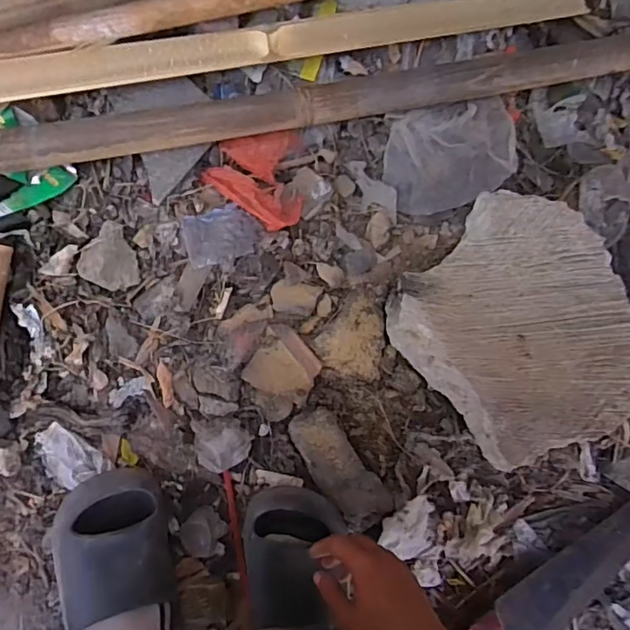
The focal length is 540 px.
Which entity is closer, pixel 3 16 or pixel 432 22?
pixel 3 16

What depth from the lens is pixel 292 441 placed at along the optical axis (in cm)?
62.2

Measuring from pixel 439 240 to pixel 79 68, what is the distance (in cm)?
44.6

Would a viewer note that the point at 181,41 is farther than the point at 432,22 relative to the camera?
No

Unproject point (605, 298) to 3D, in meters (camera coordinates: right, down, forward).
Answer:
(0.329, -0.015, 0.637)

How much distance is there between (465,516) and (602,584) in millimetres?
236

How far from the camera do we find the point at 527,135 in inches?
27.86

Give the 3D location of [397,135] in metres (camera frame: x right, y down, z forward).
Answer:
(0.094, -0.207, 0.657)

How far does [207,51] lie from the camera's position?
0.609m

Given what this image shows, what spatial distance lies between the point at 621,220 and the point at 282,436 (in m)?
0.498

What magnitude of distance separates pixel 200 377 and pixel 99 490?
165 mm

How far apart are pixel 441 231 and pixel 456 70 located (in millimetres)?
174

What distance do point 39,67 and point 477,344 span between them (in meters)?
0.554

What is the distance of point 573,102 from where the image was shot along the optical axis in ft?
2.211

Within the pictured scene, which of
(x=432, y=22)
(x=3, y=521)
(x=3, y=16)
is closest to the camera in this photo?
(x=3, y=16)

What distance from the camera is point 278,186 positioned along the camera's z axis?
0.618 meters

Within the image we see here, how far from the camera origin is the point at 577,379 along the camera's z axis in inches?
24.85

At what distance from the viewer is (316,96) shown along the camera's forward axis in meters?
0.615

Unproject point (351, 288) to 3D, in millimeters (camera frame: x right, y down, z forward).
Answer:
(42, -28, 653)

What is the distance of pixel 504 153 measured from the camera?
2.163 ft

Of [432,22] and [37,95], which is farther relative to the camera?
[432,22]

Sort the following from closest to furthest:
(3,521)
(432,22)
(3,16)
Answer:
1. (3,16)
2. (3,521)
3. (432,22)

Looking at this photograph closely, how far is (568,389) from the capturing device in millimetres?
625
